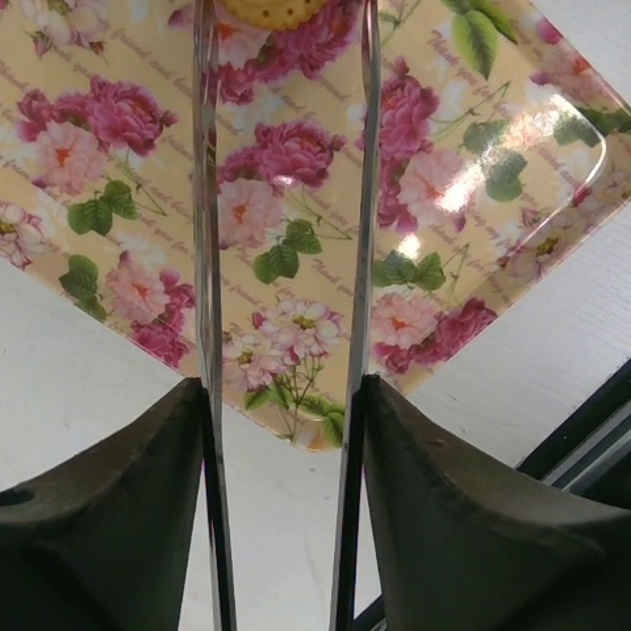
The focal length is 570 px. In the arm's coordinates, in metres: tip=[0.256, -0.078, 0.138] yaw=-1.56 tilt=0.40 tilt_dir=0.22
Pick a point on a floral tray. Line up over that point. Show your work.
Floral tray: at (9, 101)
Spot straight below the gripper: (308, 234)
Offset right in the image ~ -0.126 m
Offset up in the image ~ 0.055 m
Image right, in the arm's axes = (cos(yaw), sin(yaw)) = (cos(-1.56), sin(-1.56)) = (0.011, -1.000)
Image up, in the arm's axes = (-sin(yaw), cos(yaw)) = (1.000, 0.011)
Move = offset right * image right + offset up * image up = -0.126 * (0.011, -1.000) + 0.055 * (1.000, 0.011) = (0.054, 0.127) m
New position = tip + move = (0.256, -0.078) + (0.054, 0.127) = (0.310, 0.049) m
Length of the move = sqrt(0.054**2 + 0.127**2) = 0.138 m
Lined up before the move (within 0.02 m)? 0.138 >= 0.02, so no
